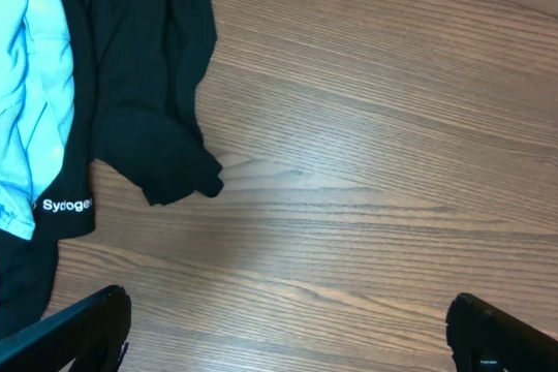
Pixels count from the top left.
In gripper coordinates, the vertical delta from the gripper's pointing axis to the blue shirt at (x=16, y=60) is 4.3 cm up.
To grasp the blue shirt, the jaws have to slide left.
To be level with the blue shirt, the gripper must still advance 24.4 cm.
